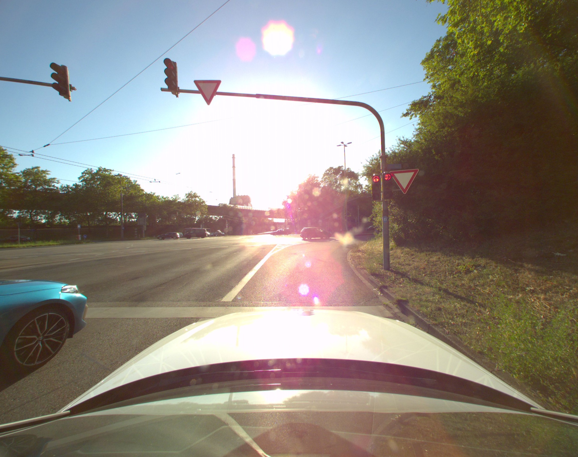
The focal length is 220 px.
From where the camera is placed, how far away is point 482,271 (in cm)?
502

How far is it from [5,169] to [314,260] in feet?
164

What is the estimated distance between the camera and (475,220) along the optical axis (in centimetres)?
696

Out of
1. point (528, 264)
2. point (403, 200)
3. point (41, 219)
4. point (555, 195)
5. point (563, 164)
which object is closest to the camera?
point (528, 264)

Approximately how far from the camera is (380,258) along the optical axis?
7.83 meters

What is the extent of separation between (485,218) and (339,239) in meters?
19.3

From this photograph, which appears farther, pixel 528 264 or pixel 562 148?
pixel 562 148

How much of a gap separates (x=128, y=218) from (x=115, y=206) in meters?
3.87

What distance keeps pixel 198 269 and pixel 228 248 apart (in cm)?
869

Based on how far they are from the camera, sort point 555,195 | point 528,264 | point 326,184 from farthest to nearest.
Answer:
point 326,184
point 555,195
point 528,264

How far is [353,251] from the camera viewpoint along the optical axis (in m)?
12.2

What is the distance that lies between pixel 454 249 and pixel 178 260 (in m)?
11.5

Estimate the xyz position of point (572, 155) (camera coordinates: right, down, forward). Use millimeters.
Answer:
(8027, -2020, 6210)

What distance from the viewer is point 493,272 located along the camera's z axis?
191 inches

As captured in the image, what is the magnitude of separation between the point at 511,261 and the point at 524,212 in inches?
67.4

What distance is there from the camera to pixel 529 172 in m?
6.27

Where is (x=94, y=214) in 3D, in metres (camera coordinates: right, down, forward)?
(-47.88, -2.95, 52.12)

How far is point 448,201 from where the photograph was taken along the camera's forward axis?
779 cm

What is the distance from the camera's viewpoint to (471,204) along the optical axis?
304 inches

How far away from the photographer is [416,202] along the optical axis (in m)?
8.85

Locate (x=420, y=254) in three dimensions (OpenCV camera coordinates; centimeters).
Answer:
(467, 98, 794)

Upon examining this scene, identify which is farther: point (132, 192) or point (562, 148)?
point (132, 192)

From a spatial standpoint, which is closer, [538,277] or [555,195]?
[538,277]
